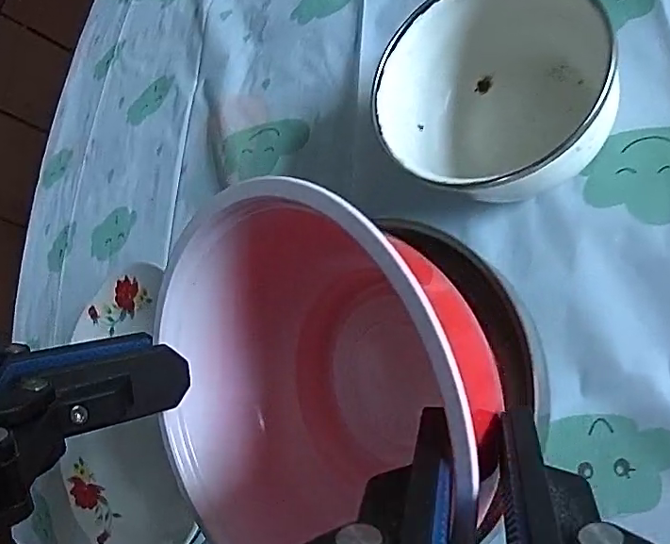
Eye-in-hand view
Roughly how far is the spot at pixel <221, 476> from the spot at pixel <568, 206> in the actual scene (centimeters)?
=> About 17.1 centimeters.
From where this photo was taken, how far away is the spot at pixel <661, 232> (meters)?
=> About 0.200 meters.
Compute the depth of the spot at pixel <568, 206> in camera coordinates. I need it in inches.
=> About 8.9 inches.
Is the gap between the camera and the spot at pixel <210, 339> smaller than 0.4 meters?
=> Yes.
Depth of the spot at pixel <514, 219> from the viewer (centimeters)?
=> About 24.1 centimeters.
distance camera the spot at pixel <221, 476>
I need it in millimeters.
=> About 172 millimeters.
